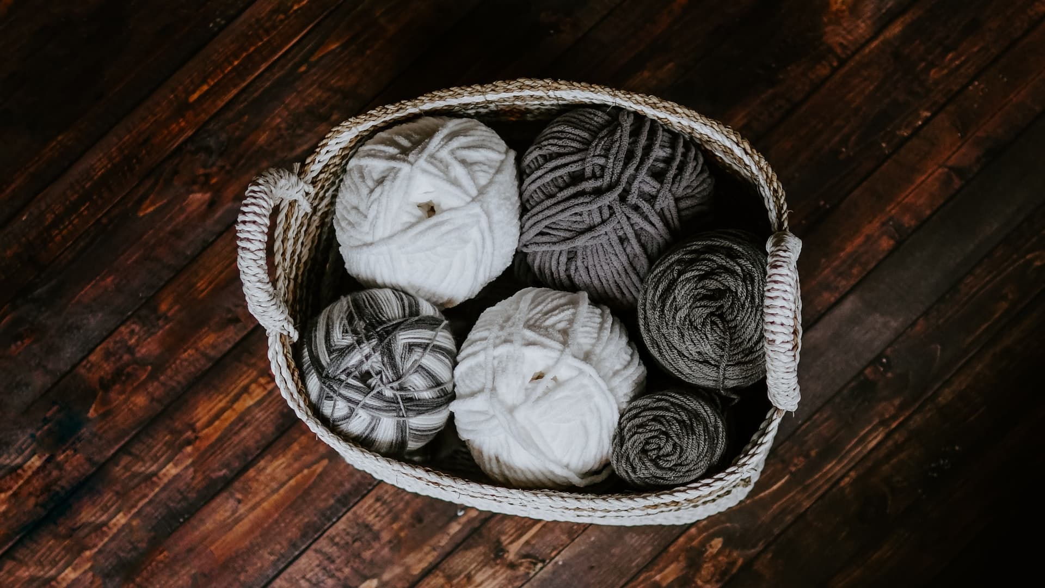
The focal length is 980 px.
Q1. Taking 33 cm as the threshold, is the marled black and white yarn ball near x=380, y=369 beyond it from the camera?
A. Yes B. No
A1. A. Yes

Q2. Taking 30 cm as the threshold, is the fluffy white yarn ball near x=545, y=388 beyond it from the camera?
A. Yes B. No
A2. A. Yes

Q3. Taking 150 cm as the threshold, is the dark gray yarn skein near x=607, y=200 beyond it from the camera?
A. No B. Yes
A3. A. No

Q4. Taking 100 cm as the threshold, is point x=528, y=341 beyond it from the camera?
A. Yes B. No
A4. B. No

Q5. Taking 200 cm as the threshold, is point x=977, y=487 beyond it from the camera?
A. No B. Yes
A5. A. No

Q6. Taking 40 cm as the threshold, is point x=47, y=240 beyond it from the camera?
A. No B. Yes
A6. B. Yes

